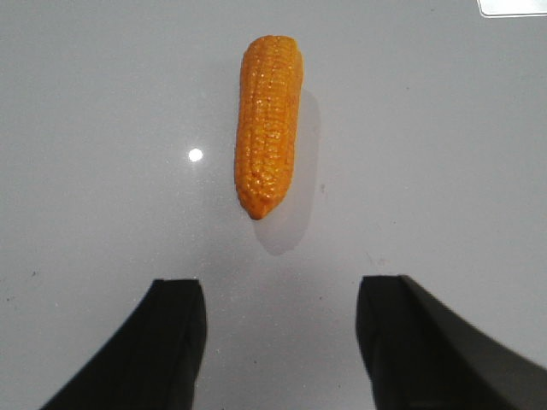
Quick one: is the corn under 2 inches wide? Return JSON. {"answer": true}
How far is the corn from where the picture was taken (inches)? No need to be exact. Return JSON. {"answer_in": 11}
